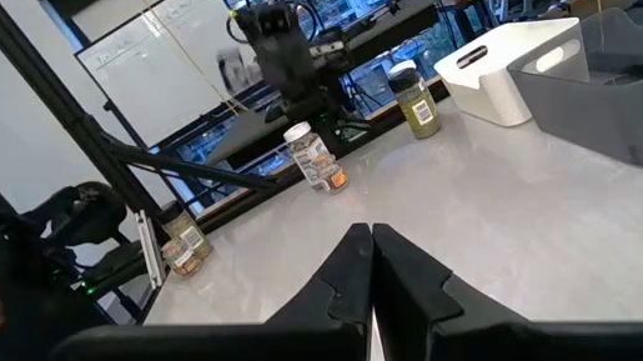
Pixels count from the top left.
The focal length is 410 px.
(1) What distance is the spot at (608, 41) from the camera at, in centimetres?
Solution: 46 centimetres.
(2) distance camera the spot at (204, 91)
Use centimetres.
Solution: 341 centimetres.
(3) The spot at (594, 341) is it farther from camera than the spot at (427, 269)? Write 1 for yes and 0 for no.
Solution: 0
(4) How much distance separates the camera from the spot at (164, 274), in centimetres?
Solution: 73 centimetres.
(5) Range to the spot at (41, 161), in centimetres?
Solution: 300 centimetres.
